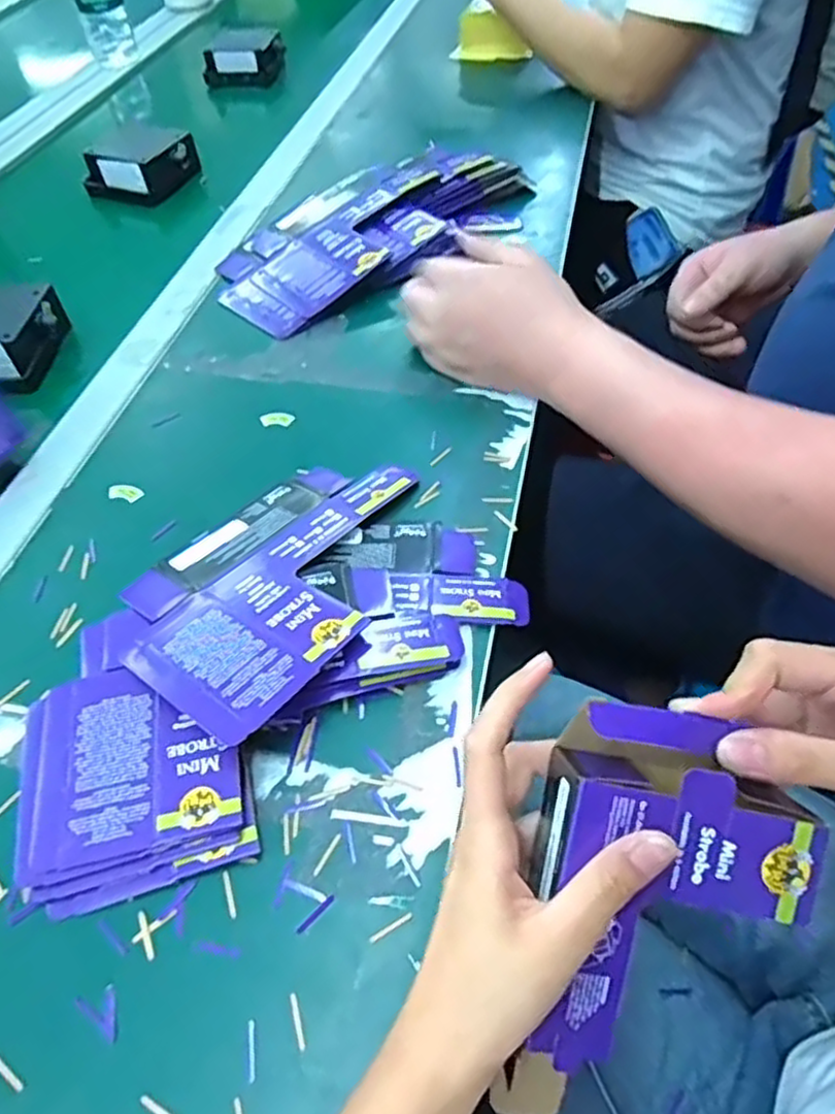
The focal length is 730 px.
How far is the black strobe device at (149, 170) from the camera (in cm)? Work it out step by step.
Endpoints: (84, 161), (200, 162)
Real span ~ 12.3 cm
Span in pixels = sqrt((200 - 84)**2 + (162 - 161)**2) = 116 px
Depth = focal length * real span / span in pixels = 730 * 12.3 / 116 = 77.4 cm
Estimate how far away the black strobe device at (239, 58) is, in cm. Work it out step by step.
Endpoints: (203, 58), (284, 58)
Real span ~ 10.7 cm
Span in pixels = 284 - 203 = 81 px
Depth = focal length * real span / span in pixels = 730 * 10.7 / 81 = 96.4 cm
